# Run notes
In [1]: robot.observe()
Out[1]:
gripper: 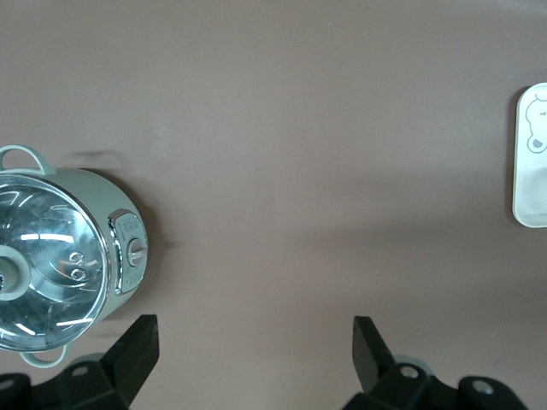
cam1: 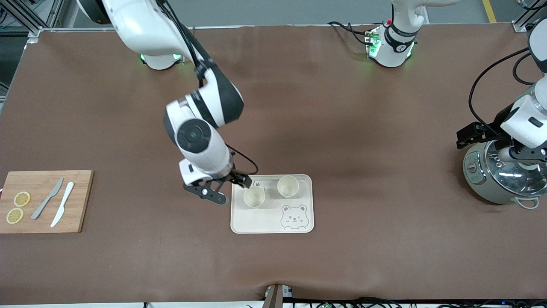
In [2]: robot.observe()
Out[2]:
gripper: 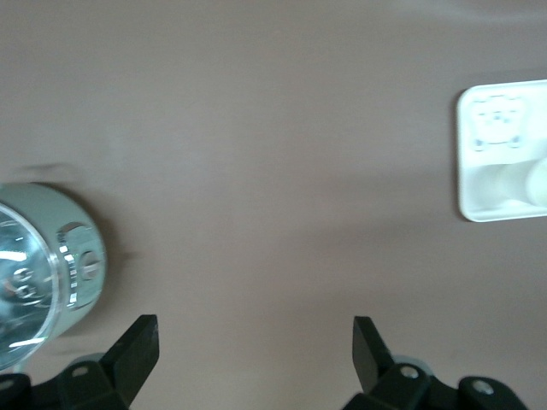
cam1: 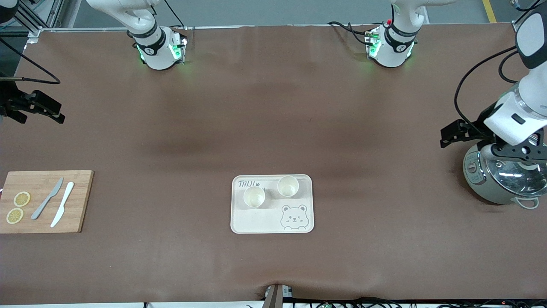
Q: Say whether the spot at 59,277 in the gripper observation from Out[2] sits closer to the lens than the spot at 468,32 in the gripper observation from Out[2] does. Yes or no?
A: yes
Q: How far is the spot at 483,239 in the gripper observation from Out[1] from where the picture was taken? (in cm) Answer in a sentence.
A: The camera is 54.1 centimetres from the spot at 483,239 in the gripper observation from Out[1].
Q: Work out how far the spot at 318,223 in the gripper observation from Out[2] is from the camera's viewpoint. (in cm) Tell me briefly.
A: Maybe 55.7 centimetres.
